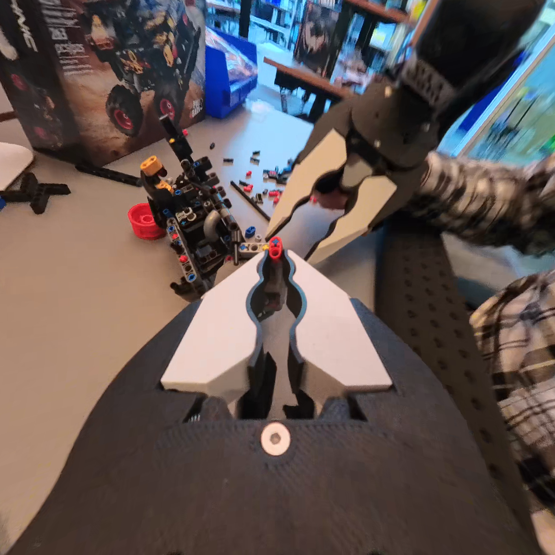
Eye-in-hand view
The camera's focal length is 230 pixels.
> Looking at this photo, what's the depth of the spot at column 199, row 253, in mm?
Roughly 170 mm
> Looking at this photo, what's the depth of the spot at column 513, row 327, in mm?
Roughly 226 mm
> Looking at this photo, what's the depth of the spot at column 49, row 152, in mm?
Roughly 266 mm
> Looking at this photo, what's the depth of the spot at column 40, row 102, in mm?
Roughly 227 mm
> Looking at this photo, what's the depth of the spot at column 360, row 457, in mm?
Roughly 46 mm
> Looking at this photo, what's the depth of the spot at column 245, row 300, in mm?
Roughly 93 mm
